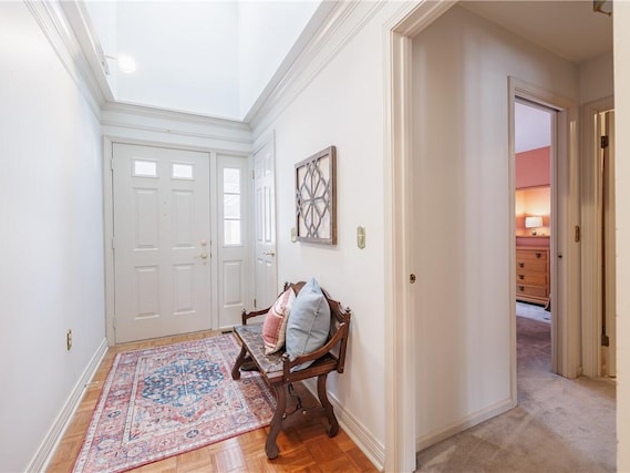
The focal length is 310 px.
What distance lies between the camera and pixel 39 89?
68.3 inches

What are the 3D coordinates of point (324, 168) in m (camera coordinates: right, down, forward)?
(0.07, -0.43, 2.00)

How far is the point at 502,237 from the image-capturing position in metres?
1.88

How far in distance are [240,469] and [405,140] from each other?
1.79 m

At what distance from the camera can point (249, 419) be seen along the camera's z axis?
196 centimetres

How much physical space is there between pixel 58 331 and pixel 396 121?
88.7 inches

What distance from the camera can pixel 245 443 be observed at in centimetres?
174

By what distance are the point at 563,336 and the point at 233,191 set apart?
11.6 ft

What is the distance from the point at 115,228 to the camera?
329cm

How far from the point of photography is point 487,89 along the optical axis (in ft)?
6.00

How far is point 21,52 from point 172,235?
2178 mm

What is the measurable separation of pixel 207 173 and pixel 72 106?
4.80 feet

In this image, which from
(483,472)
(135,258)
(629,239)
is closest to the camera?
(629,239)

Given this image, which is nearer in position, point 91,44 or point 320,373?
point 320,373

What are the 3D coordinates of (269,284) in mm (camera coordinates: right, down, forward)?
(-461, 490, 3222)

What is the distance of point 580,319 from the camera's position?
2301 millimetres

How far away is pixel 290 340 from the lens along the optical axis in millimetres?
1818

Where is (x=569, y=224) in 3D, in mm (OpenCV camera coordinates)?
(1922, -91, 2253)

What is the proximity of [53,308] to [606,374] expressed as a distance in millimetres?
3824

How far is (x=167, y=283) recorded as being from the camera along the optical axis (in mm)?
3510

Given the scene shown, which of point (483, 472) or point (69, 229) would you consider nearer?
point (483, 472)

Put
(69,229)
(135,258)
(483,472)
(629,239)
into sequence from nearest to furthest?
1. (629,239)
2. (483,472)
3. (69,229)
4. (135,258)

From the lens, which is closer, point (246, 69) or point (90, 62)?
point (90, 62)
